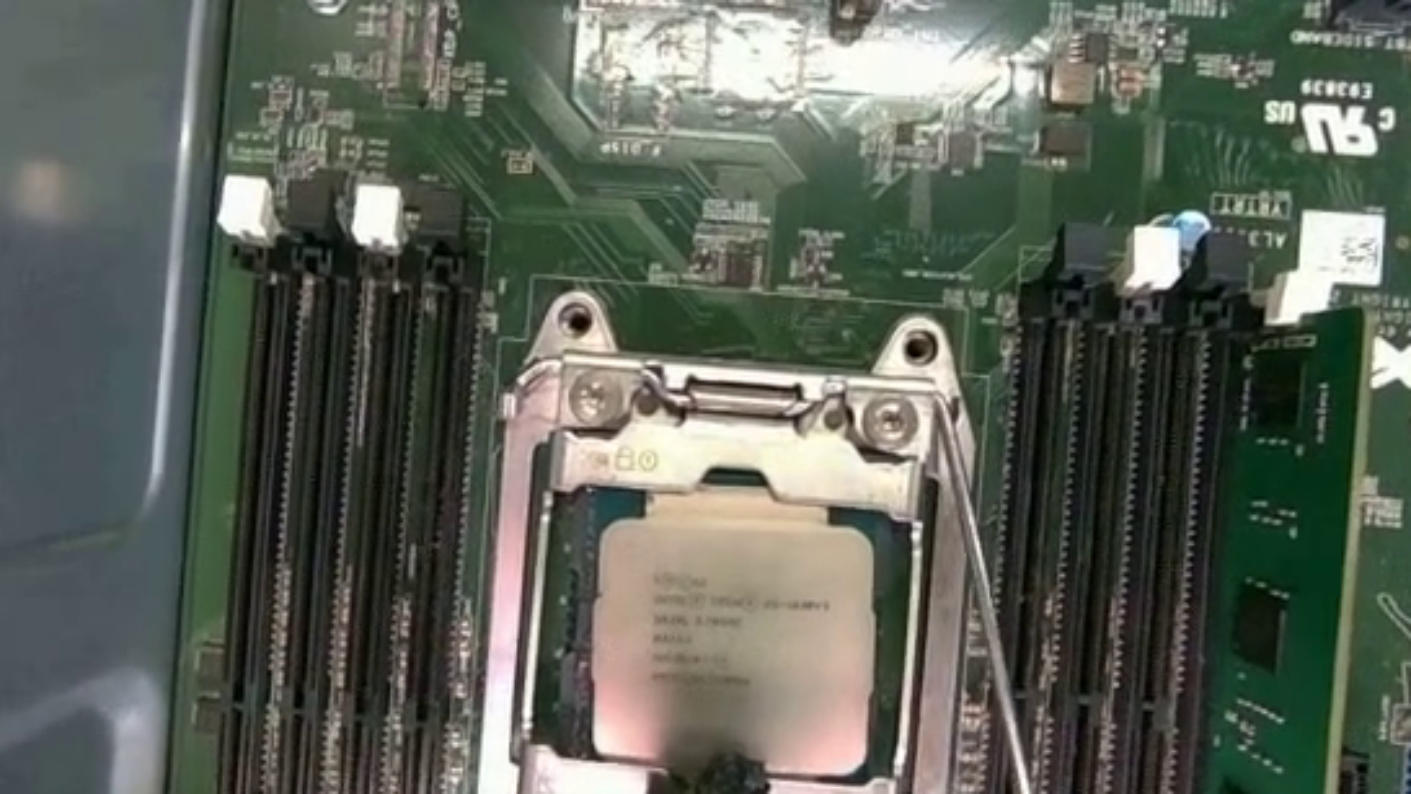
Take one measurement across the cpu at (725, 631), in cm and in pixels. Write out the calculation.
Physical size ≈ 4.4 cm
Edges: (591, 621), (875, 643)
Size in pixels = √((875 - 591)² + (643 - 621)²) = 285 px
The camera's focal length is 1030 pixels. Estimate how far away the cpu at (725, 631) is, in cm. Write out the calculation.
Depth = focal length · physical size / size in pixels = 1030 · 4.4 / 285 = 15.9 cm
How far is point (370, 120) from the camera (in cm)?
17.3
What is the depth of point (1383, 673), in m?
0.165
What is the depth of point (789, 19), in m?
0.170
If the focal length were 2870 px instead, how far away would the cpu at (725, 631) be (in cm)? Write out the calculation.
Depth = focal length · physical size / size in pixels = 2870 · 4.4 / 285 = 44.3 cm
